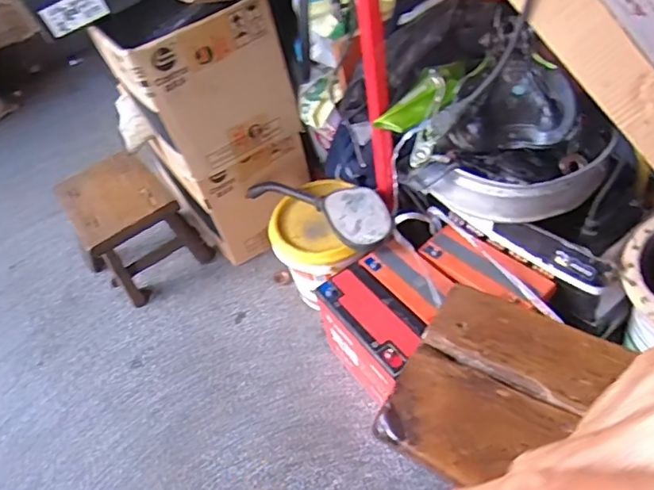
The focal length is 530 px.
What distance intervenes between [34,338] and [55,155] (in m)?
0.57

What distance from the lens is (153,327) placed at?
0.97m

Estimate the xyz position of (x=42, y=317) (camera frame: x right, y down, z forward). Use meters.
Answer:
(-0.553, 0.141, 1.024)

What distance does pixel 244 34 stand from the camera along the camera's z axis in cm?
72.0

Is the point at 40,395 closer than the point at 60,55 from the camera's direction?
Yes

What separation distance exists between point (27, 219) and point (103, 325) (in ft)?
1.39

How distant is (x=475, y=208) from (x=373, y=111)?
188mm

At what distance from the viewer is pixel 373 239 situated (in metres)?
0.77

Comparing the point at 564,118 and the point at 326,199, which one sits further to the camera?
the point at 326,199

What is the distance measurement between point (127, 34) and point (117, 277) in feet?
1.39

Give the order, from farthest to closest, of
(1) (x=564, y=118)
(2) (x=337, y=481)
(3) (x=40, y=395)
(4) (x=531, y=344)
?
(3) (x=40, y=395) → (2) (x=337, y=481) → (1) (x=564, y=118) → (4) (x=531, y=344)

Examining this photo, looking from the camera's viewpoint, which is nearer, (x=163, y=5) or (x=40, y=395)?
(x=163, y=5)

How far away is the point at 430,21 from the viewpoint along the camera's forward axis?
0.72 metres

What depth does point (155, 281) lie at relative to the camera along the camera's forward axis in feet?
3.38

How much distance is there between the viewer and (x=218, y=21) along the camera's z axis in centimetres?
69.1

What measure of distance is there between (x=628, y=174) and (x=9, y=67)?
5.500ft

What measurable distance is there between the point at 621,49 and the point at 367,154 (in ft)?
1.20

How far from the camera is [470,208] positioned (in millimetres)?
707

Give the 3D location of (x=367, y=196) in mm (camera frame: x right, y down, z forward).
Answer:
(61, -74, 812)

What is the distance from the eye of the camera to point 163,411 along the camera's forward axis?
0.86 metres

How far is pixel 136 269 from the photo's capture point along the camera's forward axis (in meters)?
0.98

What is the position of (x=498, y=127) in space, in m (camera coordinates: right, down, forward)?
(0.212, -0.145, 0.662)

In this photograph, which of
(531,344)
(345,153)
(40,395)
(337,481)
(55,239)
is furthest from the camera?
(55,239)
